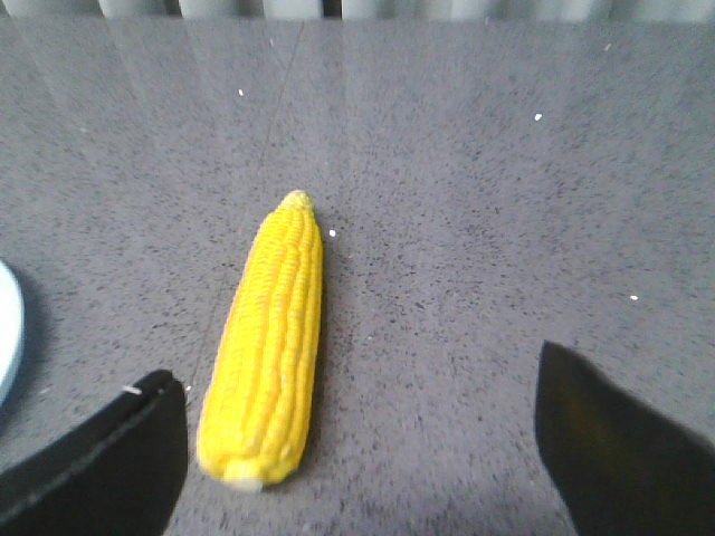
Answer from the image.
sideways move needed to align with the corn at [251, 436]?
left: 47 mm
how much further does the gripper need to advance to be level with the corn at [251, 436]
92 mm
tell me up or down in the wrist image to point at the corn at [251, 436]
down
